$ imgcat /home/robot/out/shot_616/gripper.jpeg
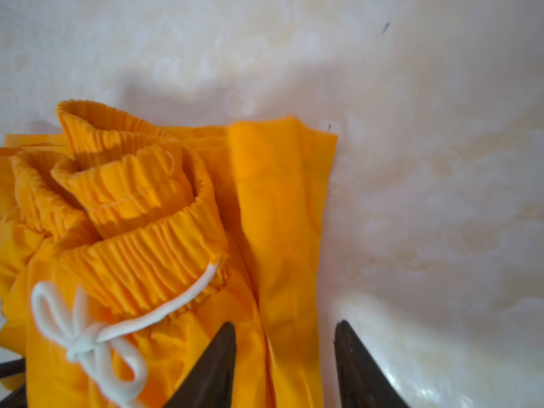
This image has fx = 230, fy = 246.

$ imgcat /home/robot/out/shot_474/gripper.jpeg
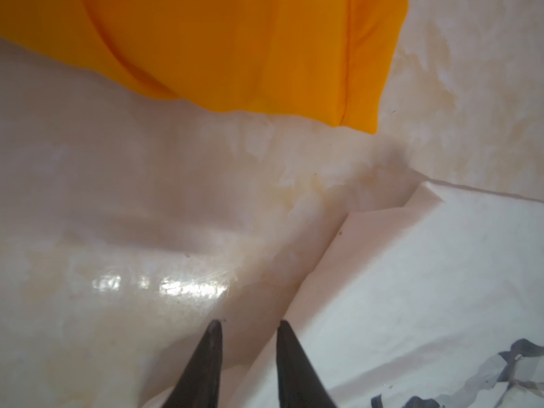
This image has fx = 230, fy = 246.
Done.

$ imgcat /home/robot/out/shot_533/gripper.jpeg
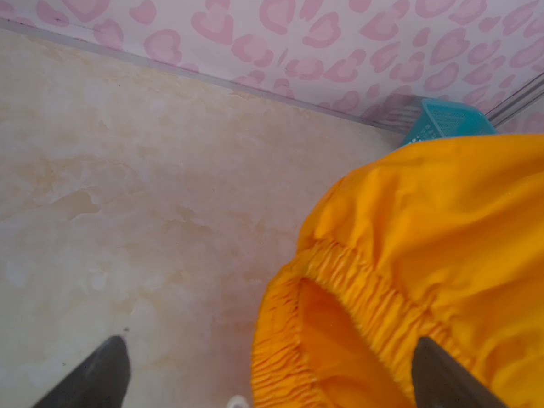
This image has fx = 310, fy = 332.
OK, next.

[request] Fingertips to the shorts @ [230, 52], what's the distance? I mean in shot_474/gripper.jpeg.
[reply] 9.7 centimeters.
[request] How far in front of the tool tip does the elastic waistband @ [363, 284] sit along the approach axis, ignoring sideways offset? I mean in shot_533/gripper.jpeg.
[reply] 7.3 centimeters.
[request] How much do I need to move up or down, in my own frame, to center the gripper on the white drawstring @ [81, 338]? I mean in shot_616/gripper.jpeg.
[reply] Down by 0.7 centimeters.
